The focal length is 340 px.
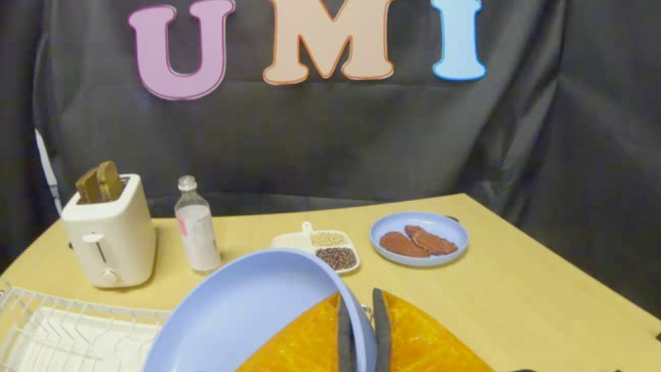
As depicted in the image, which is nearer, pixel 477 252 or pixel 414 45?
pixel 477 252

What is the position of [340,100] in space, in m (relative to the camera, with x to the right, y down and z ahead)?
(0.023, -0.244, 0.817)

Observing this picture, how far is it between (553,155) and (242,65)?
3.215 ft

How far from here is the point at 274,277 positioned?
0.723 feet

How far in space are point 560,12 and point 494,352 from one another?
1.102 meters

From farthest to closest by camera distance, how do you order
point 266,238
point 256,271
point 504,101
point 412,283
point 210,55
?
point 504,101, point 210,55, point 266,238, point 412,283, point 256,271

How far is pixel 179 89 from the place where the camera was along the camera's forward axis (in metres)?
0.768

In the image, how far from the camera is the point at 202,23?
2.321 feet

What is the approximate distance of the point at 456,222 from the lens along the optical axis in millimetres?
644

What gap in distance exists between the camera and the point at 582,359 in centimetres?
29.0

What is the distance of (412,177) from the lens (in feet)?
2.907

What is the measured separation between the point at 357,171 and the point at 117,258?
632 mm

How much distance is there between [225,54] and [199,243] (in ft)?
1.755

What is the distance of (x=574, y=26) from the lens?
743 millimetres

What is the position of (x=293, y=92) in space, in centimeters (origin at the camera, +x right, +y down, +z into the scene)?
(-9.5, -26.3, 80.0)

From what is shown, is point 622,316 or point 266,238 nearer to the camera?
point 622,316

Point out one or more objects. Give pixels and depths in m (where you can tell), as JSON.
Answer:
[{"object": "white wire dish rack", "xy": [63, 359]}, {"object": "white toaster", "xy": [110, 241], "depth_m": 0.429}, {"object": "light blue plate", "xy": [237, 328], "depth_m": 0.211}, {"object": "small clear bottle", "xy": [198, 225]}, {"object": "wooden table", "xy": [544, 302], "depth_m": 0.419}]

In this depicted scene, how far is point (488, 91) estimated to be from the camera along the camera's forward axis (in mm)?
818
